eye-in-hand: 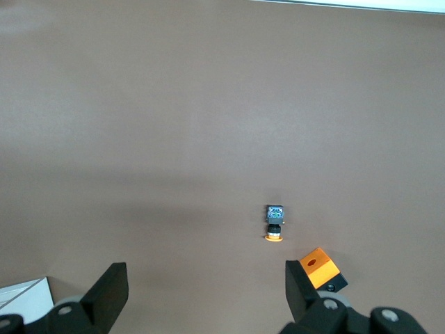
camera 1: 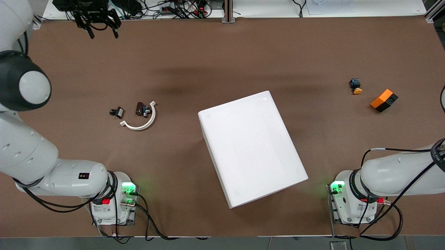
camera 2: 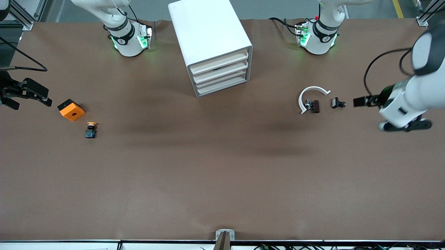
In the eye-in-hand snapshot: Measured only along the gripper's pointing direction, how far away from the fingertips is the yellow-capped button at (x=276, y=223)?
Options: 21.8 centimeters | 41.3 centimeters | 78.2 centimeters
41.3 centimeters
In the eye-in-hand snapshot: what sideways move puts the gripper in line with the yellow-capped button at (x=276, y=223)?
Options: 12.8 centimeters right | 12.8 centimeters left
12.8 centimeters right
